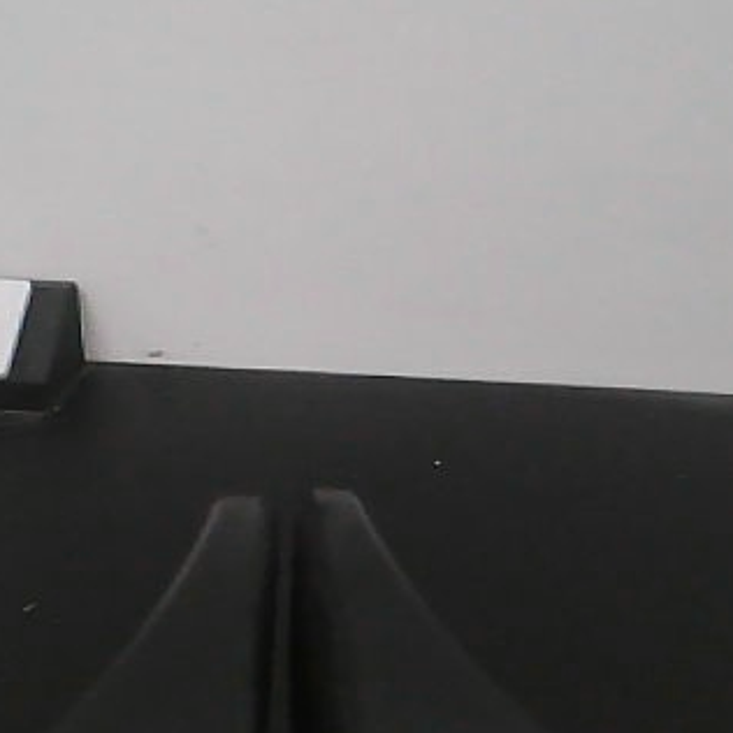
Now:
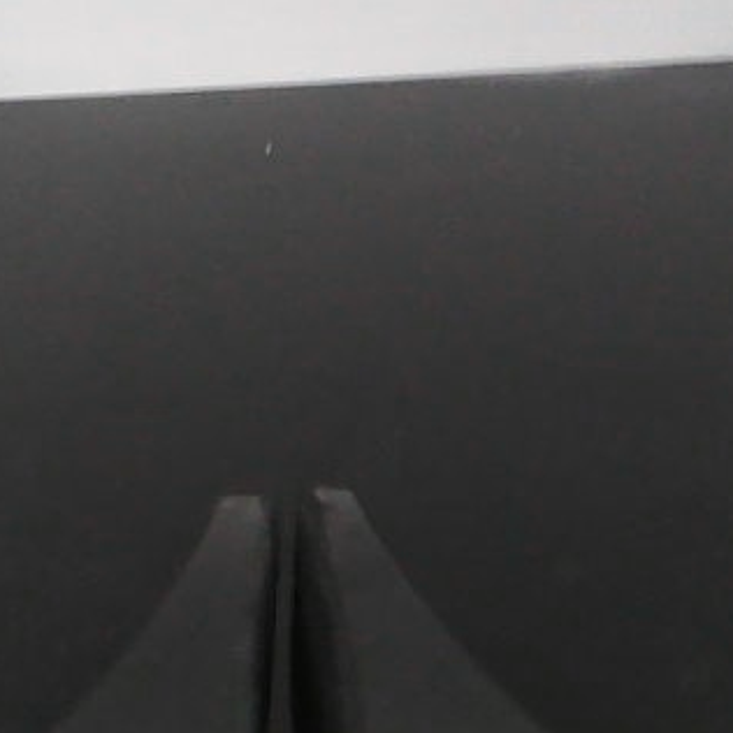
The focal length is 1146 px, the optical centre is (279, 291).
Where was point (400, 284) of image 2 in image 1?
[563, 662]
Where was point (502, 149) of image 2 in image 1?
[669, 496]
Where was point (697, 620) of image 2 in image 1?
out of view
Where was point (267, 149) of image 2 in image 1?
[438, 463]
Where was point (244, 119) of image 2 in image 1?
[417, 421]
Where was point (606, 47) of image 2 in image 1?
out of view
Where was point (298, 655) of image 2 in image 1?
on the gripper
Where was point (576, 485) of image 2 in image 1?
out of view
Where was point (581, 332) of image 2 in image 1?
out of view
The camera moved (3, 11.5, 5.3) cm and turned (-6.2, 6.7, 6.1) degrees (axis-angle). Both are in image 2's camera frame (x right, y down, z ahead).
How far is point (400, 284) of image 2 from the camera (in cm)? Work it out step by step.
In image 1: (563, 662)
Lens distortion: small
Corrected for the turn = (563, 662) rotated by (6.2, -6.7, -6.1) degrees = (448, 499)
Parallax in y = 499 − 284 = 215 px
Pixels from centre = 499 − 291 = 208 px
Depth = (focal length × move down − pixels from centre × move ahead) / parallax = (1146 × 11.5 − 208 × 5.3) / 215 = (13179 − 1102.4) / 215 = 12076.6 / 215 = 56.2 cm
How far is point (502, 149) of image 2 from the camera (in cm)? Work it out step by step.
In image 1: (669, 496)
Lens distortion: small
Corrected for the turn = (669, 496) rotated by (6.2, -6.7, -6.1) degrees = (533, 332)
Parallax in y = 332 − 149 = 183 px
Pixels from centre = 332 − 291 = 41 px
Depth = (focal length × move down − pixels from centre × move ahead) / parallax = (1146 × 11.5 − 41 × 5.3) / 183 = (13179 − 217.3) / 183 = 12961.7 / 183 = 70.8 cm
